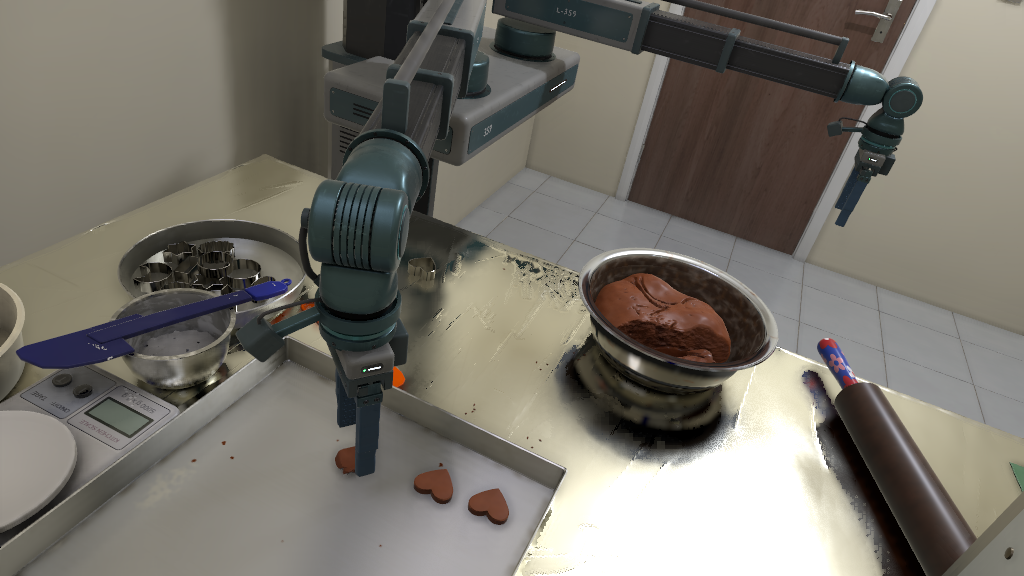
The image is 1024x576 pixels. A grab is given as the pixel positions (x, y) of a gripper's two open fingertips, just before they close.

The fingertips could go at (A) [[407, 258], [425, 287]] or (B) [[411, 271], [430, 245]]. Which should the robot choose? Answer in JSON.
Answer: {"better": "A", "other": "finger_hits_object"}

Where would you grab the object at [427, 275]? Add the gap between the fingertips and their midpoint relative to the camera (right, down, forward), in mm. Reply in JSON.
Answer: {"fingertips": [[392, 273], [448, 267]], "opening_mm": 87, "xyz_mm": [-134, -26, 950]}

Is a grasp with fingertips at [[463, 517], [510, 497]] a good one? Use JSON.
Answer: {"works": true}

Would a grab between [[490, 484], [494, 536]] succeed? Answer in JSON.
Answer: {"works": true}

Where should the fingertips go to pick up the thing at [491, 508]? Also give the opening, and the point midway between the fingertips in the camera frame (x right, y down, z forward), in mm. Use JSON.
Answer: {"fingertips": [[458, 504], [515, 510]], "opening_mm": 56, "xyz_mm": [-24, 216, 631]}

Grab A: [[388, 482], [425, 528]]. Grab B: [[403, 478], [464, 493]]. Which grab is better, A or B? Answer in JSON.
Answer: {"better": "B", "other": "misses"}

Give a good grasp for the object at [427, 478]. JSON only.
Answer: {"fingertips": [[400, 485], [464, 494]]}

